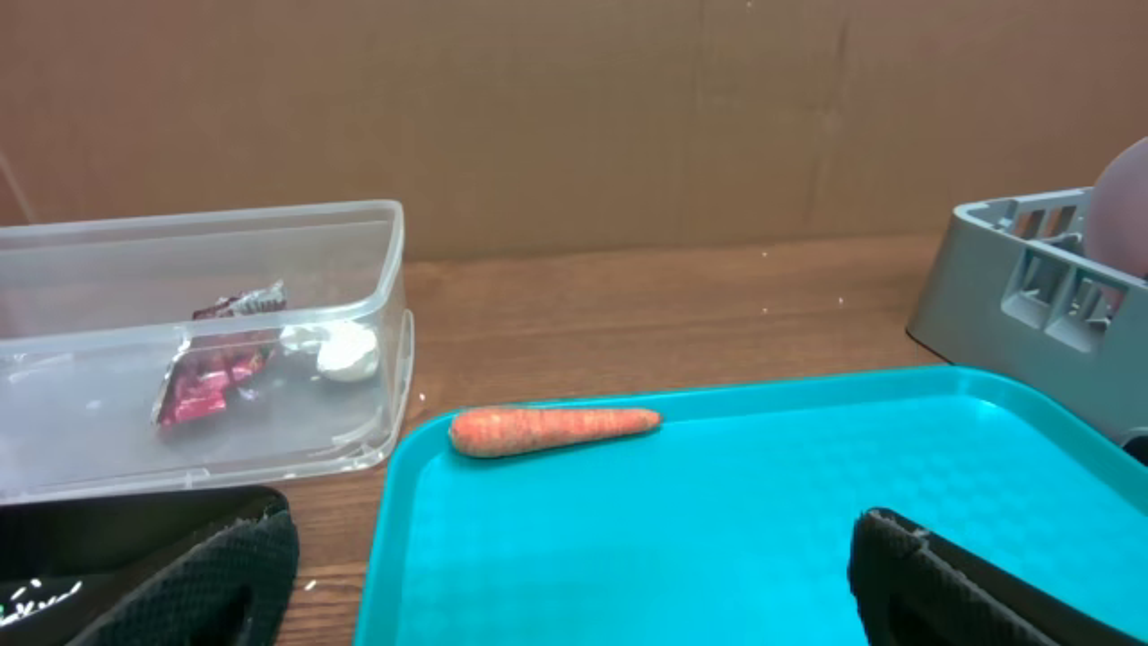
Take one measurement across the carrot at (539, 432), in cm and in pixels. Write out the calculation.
Real size ≈ 11.7 cm
Endpoints: (451, 432), (644, 432)
Apparent size = 644 - 451 = 193 px
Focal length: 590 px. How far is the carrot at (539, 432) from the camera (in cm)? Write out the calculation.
Distance = focal length · real size / apparent size = 590 · 11.7 / 193 = 35.8 cm
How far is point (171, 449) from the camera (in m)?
0.330
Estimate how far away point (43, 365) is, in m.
0.285
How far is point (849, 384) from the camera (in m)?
0.392
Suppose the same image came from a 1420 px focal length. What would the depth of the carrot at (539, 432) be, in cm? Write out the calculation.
Distance = focal length · real size / apparent size = 1420 · 11.7 / 193 = 86.1 cm
